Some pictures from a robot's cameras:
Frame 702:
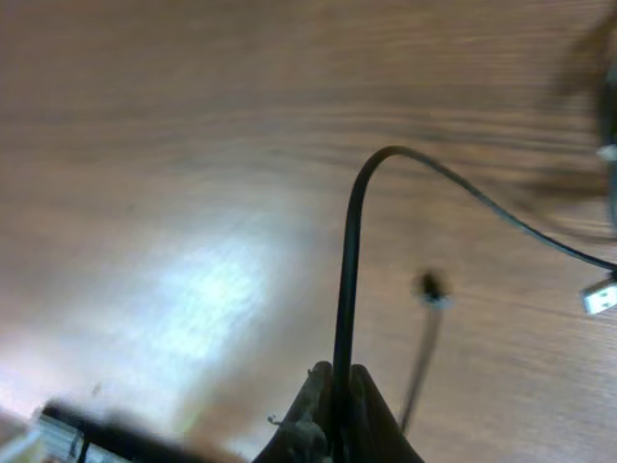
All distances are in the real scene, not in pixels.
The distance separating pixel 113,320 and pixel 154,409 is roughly 0.104 metres.
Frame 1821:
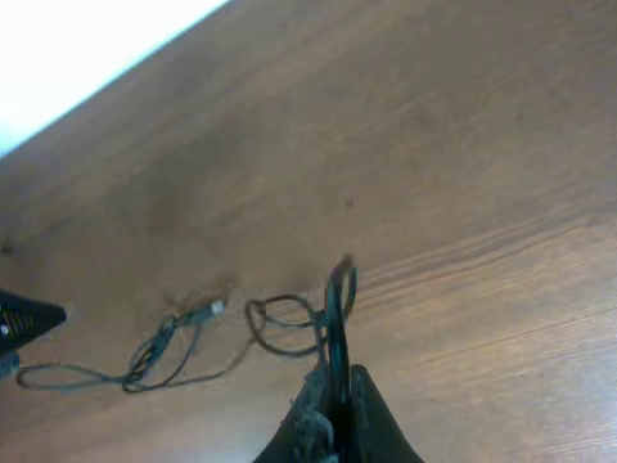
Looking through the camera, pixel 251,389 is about 0.482 metres away.
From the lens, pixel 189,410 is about 0.516 metres away.
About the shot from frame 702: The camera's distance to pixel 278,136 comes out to 0.266 metres.
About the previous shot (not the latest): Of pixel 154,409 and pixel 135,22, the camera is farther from pixel 154,409.
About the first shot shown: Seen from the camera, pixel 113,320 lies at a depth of 0.424 metres.
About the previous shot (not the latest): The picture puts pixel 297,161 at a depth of 0.265 metres.
